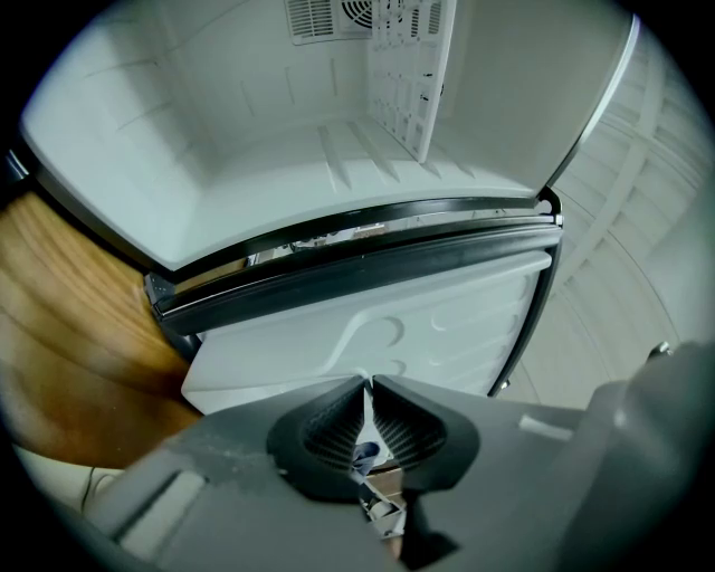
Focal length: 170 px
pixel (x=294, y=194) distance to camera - 0.119 m
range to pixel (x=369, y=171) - 0.127 m
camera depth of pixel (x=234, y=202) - 0.121 m
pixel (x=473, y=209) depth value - 0.142 m
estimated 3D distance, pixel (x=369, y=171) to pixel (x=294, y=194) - 0.066 m
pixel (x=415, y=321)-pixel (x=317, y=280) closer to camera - pixel (x=317, y=280)
